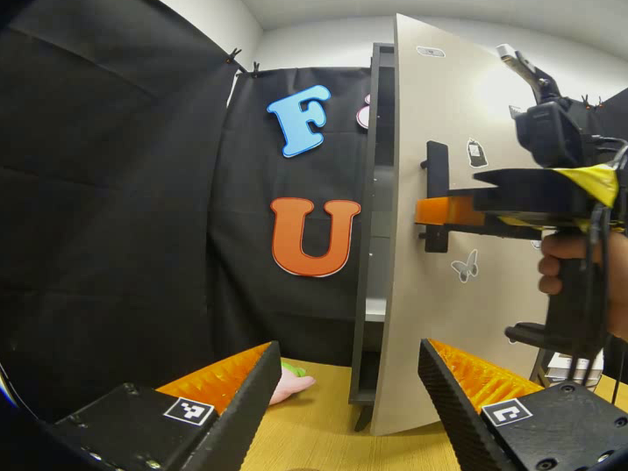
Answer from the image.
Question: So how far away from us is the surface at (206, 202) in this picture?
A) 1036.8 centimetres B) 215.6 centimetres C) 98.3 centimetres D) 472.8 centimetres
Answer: C

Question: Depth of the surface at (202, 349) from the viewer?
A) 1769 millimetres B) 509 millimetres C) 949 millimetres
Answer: C

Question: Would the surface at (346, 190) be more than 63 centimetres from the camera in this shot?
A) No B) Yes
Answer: B

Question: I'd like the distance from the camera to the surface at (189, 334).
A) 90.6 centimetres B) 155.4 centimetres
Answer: A

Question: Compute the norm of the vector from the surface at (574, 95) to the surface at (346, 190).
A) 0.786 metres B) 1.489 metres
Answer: B

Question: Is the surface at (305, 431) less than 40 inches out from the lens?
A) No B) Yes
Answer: B

